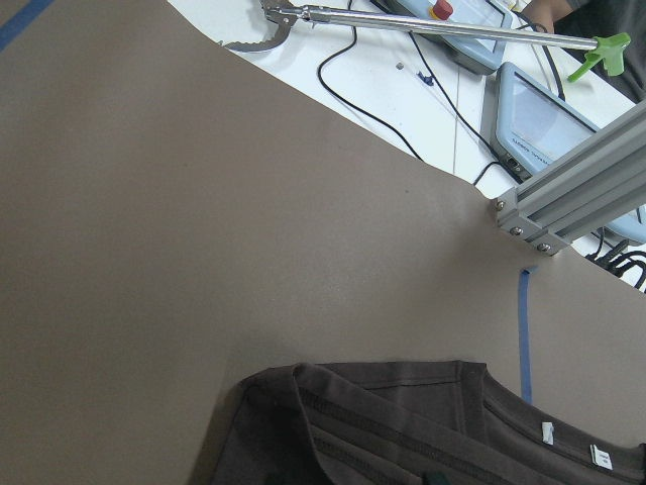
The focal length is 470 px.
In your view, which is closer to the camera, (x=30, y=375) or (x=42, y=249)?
(x=30, y=375)

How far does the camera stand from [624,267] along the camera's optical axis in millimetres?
565

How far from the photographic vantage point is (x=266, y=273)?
28.0cm

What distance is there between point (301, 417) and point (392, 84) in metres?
0.50

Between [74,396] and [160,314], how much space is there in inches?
2.09

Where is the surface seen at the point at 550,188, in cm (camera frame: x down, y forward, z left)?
(-4.3, 35.9, -17.4)

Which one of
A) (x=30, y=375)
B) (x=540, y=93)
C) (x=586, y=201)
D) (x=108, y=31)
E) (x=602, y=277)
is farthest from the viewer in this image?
(x=540, y=93)

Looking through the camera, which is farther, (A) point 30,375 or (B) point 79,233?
(B) point 79,233

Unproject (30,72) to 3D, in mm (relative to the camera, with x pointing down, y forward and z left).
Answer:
(-98, 266, 167)

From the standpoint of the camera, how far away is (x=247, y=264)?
27.6cm

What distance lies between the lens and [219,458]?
22.3 cm

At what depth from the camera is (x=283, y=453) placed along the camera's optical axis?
9.31 inches

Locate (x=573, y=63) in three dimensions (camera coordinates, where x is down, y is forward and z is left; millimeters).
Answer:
(-381, 980, -524)

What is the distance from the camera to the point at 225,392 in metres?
0.24

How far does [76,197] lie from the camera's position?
0.25 meters

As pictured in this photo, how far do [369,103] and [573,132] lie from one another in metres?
0.39

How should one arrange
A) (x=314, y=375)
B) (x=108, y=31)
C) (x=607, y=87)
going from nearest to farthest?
(x=314, y=375) → (x=108, y=31) → (x=607, y=87)

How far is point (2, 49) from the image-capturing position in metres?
0.27

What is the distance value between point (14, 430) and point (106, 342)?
0.05 m

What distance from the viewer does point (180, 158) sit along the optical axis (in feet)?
0.94

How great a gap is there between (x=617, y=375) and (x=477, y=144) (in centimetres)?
36.2

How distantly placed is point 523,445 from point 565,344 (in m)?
0.11

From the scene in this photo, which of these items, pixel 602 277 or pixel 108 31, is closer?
pixel 108 31
